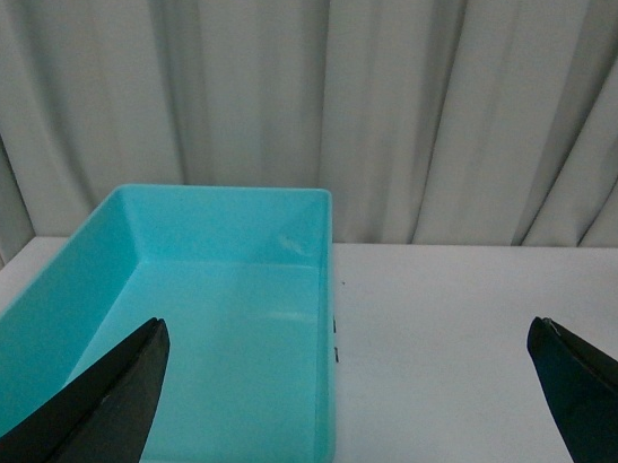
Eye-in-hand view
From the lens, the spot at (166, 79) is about 470 mm away.
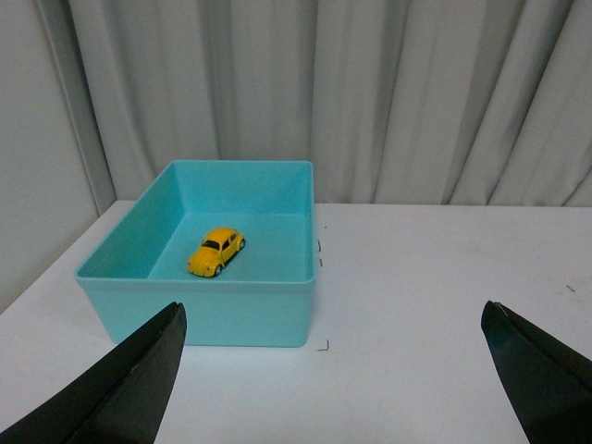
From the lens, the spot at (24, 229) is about 492 mm away.
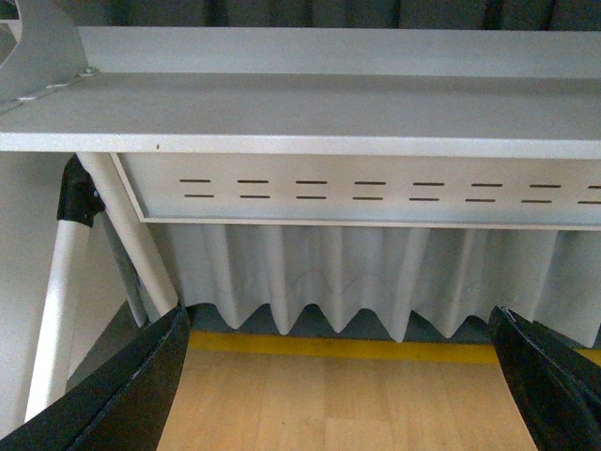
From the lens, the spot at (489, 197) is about 549 mm away.
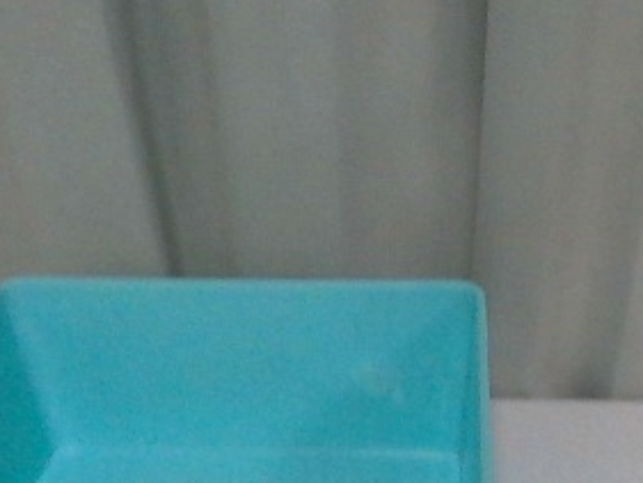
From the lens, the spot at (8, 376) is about 460 mm away.
